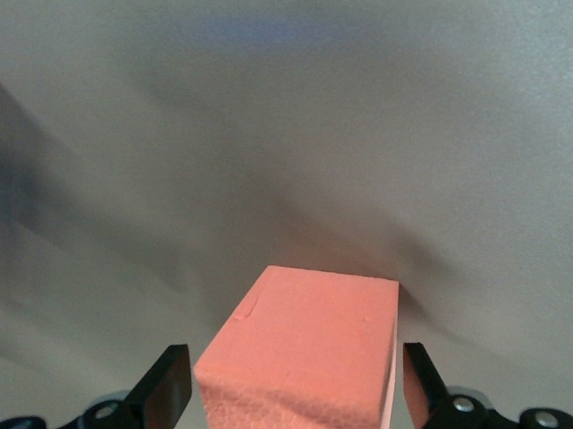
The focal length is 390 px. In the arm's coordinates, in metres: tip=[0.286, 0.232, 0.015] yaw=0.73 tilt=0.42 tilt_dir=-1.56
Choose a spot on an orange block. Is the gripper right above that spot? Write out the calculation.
Orange block: at (298, 361)
Going straight down, the gripper lands at: (297, 351)
Offset right in the picture ≈ 0.012 m
Offset up in the picture ≈ 0.028 m (measured parallel to the ground, though from here the point appears below the landing spot)
Picture right, in the arm's axes = (cos(yaw), sin(yaw)) = (cos(0.73), sin(0.73)) = (0.745, 0.667)
Picture up, in the arm's axes = (-sin(yaw), cos(yaw)) = (-0.667, 0.745)
Move = offset right · picture right + offset up · picture up = 0.012 · (0.745, 0.667) + 0.028 · (-0.667, 0.745) = (-0.010, 0.029) m
Goal = tip + move = (0.286, 0.232) + (-0.010, 0.029) = (0.276, 0.261) m
Length of the move = √((-0.010)² + 0.029²) = 0.031 m
Lined up (within 0.02 m)? 0.031 ≥ 0.02, so no
